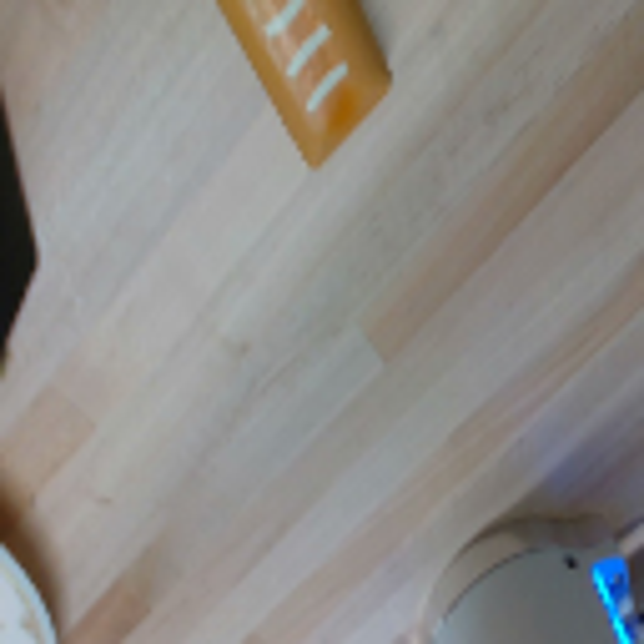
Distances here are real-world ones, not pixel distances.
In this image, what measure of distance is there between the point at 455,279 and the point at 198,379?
0.15 metres

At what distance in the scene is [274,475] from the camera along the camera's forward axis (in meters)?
0.39

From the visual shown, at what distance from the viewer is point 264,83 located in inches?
10.73

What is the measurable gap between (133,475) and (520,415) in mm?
244

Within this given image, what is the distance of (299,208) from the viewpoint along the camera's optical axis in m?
0.32

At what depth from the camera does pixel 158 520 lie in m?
0.39

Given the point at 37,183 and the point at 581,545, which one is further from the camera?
the point at 581,545

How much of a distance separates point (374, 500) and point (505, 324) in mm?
124

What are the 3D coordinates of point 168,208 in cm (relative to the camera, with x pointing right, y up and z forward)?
(-7.7, 4.2, 31.0)

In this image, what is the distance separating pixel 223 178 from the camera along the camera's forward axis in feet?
1.01

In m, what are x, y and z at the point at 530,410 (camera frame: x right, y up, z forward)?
(0.134, -0.043, 0.402)

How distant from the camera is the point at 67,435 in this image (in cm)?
35.5

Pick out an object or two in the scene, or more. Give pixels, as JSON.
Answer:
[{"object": "orange-brown stick", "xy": [309, 62]}]

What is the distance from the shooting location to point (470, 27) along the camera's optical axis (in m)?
0.29

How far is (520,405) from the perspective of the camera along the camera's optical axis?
1.310 ft

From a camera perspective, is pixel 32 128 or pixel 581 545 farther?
pixel 581 545

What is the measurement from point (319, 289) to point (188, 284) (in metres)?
0.07
